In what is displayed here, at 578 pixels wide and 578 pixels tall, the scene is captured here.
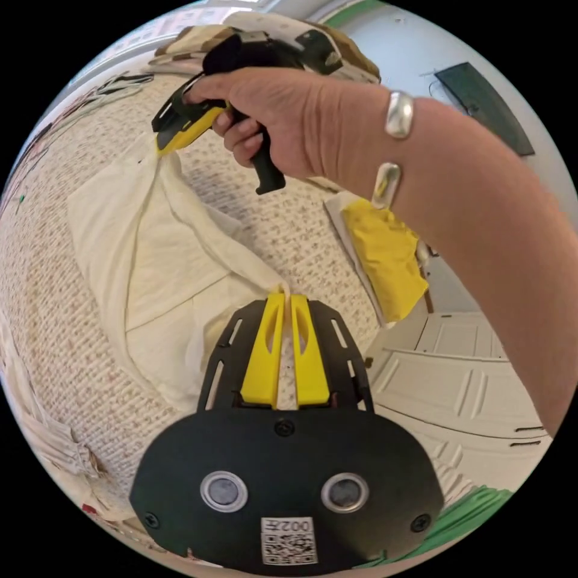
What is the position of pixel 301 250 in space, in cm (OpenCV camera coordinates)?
(1.7, -8.0, 30.5)

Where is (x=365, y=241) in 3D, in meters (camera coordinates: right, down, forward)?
(0.147, -0.105, 0.310)

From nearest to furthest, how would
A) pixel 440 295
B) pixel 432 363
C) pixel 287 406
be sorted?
1. pixel 287 406
2. pixel 432 363
3. pixel 440 295

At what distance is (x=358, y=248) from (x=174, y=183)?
35.1cm

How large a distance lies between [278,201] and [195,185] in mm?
152

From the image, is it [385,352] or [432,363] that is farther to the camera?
[385,352]

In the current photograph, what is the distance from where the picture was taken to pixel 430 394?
0.773m

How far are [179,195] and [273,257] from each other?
18.0 centimetres

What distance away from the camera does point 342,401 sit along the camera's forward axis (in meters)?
0.059

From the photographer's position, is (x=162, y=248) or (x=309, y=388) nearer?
(x=309, y=388)

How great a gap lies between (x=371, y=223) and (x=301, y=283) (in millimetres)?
191

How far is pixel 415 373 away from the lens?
1.001 meters

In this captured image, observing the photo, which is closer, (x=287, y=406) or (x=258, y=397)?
(x=258, y=397)

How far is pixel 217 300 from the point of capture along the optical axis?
0.756ft

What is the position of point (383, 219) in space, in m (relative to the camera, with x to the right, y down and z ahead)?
(0.198, -0.162, 0.315)

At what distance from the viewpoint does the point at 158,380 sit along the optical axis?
0.581 ft

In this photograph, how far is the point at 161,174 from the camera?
0.596 ft

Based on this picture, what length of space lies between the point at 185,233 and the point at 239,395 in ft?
0.782

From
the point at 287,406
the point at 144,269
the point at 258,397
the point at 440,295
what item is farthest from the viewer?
the point at 440,295

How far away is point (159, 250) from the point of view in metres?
0.194

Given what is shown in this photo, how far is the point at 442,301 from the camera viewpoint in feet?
6.538

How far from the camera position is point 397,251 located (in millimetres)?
342

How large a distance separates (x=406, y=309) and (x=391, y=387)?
42.98 inches
